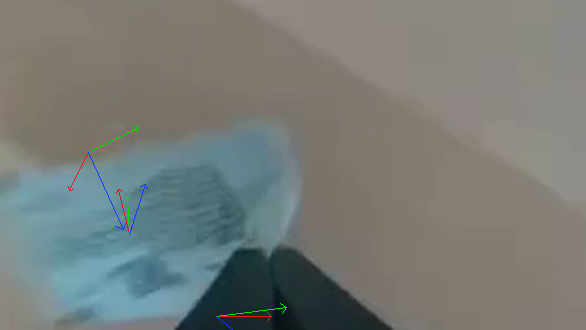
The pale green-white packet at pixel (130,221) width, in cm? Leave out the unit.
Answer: 3.1
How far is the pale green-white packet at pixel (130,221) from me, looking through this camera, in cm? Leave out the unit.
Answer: 13.3
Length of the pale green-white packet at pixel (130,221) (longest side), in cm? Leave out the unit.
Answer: 5.5
